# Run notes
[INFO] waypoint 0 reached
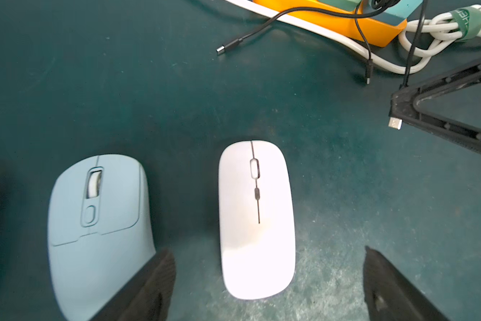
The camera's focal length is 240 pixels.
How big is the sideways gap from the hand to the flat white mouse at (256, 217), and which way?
Best guess: 0.8 cm left.

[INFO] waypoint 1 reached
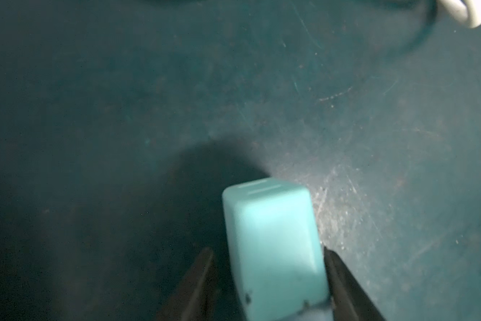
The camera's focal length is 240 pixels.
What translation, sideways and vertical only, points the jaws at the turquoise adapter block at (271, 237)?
Adjust 0.1 cm right and 2.7 cm up.

